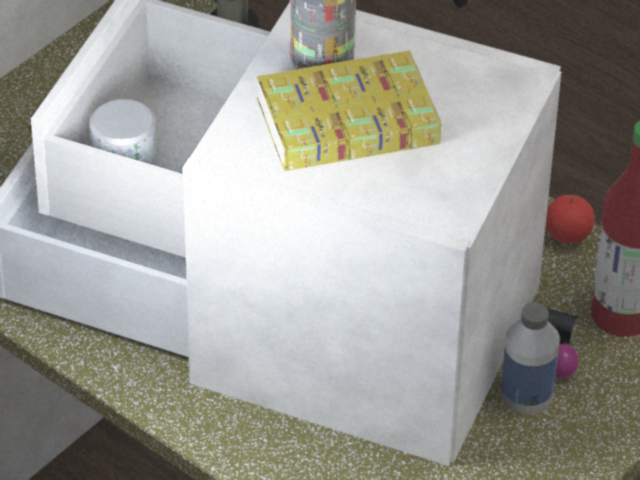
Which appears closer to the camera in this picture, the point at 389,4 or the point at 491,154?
the point at 491,154

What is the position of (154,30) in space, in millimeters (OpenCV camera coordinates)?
(-194, -245, 3199)

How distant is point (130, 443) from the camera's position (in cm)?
413.2

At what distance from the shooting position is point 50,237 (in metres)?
3.295

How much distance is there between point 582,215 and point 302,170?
50.7cm

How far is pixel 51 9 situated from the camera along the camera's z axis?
3.538 meters

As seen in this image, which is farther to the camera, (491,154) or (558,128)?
(558,128)

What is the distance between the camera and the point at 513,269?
3.094m

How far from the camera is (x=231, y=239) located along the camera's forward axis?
296.3 cm

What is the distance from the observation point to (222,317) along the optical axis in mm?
3059

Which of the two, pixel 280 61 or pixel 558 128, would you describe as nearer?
pixel 280 61

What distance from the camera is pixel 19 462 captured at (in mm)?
4036

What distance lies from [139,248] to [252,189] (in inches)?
16.67

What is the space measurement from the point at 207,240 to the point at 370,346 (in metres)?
0.213

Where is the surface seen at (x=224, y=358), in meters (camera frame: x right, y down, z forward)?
(-0.108, 0.135, 3.107)

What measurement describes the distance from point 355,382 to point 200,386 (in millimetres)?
211

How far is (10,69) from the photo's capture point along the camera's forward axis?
3531 millimetres
